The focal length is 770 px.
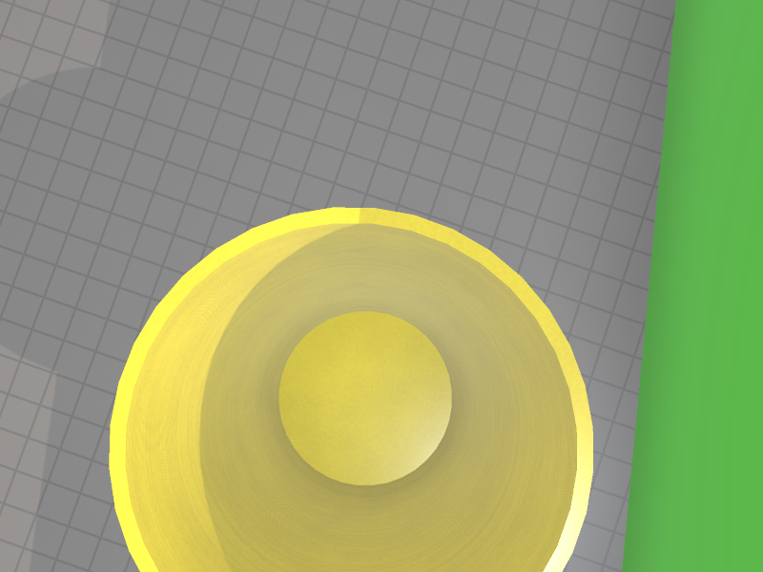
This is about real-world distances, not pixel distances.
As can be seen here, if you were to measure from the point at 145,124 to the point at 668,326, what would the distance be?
0.183 m

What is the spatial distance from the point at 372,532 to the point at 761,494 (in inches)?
3.83

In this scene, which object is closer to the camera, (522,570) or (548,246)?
(522,570)

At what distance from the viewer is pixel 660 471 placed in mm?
228

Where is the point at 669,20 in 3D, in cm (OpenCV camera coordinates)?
(9.8, -9.1, 26.2)

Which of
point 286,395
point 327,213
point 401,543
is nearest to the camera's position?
point 327,213

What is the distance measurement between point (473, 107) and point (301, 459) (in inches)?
5.14

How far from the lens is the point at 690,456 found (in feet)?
0.683

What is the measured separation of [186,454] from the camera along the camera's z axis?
0.558 feet

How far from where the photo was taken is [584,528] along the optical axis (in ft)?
0.827

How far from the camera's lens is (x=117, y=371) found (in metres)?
0.256

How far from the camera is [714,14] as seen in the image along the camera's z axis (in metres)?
0.227

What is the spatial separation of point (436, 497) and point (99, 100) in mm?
172

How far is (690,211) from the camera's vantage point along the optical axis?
22.7 cm

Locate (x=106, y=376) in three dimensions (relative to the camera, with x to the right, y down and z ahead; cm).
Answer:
(-9.2, 3.0, 25.6)

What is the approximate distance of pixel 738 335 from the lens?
18.8 centimetres

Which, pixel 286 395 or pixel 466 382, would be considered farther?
pixel 286 395
